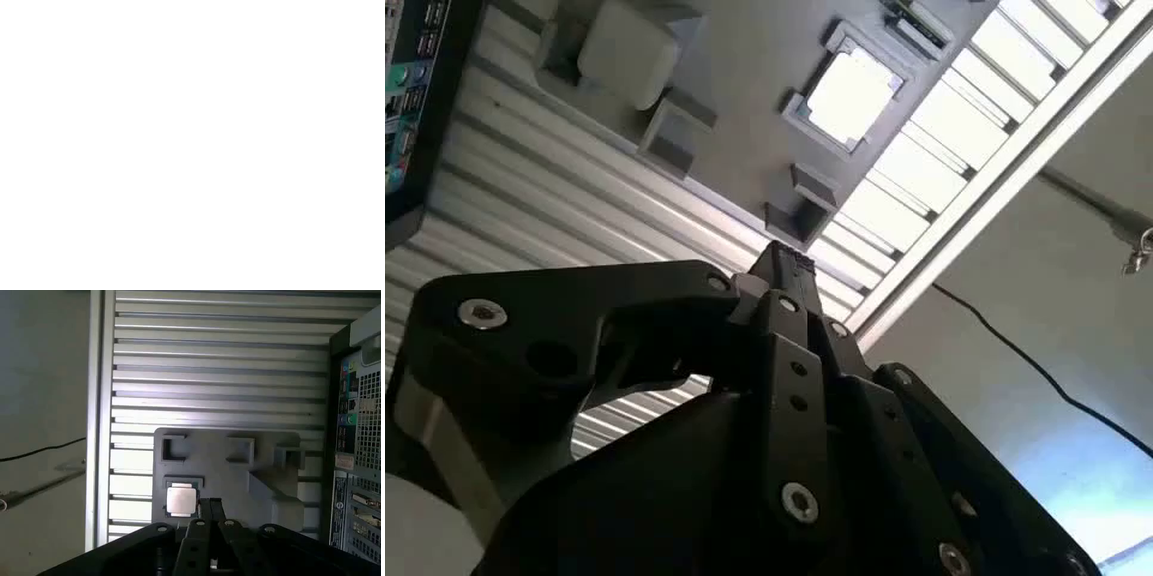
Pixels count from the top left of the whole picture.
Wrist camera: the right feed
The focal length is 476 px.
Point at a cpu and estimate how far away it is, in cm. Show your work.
Pixel: (850, 94)
Opposite edges: (822, 76), (879, 116)
Apparent span = sqrt((879 - 822)^2 + (116 - 76)^2) = 70 px
True span: about 4.3 cm
Depth = focal length * true span / apparent span = 476 * 4.3 / 70 = 29.2 cm
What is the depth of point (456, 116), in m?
0.314
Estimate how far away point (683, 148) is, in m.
0.321
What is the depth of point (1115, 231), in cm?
50.4
